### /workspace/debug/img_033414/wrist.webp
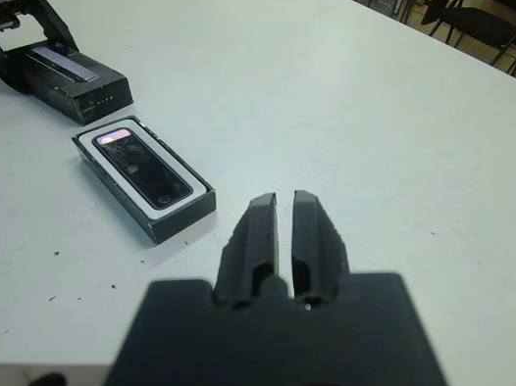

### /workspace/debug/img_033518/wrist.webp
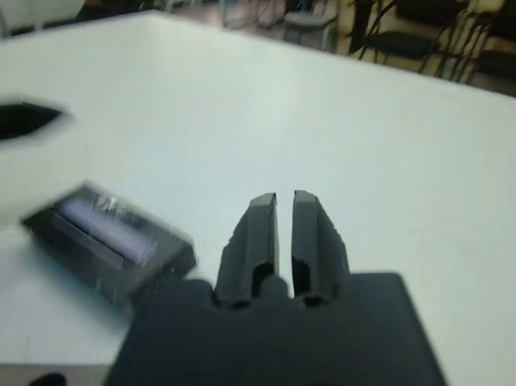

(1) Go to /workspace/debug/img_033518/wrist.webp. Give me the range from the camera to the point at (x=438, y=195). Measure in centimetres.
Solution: Estimated at 27.0 cm.
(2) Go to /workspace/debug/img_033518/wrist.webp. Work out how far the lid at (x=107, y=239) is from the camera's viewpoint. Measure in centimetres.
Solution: That's 20.2 cm.
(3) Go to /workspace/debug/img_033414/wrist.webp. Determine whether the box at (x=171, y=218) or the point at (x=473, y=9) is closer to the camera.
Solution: The box at (x=171, y=218), it seems.
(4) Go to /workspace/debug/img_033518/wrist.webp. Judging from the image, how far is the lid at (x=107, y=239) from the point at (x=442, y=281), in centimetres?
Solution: About 23.2 cm apart.
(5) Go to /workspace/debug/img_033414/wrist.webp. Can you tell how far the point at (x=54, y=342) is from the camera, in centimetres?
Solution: About 15.3 cm from the camera.
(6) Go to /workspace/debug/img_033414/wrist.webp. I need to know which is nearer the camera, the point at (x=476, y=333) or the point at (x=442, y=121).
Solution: The nearer one is the point at (x=476, y=333).
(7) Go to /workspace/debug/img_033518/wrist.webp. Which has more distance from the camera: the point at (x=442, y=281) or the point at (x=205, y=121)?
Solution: That would be the point at (x=205, y=121).
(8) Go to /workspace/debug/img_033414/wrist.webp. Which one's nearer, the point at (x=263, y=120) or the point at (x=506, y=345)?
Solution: The closer one is the point at (x=506, y=345).
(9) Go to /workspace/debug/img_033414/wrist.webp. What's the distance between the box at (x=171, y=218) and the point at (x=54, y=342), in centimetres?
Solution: 8.7 cm or so.
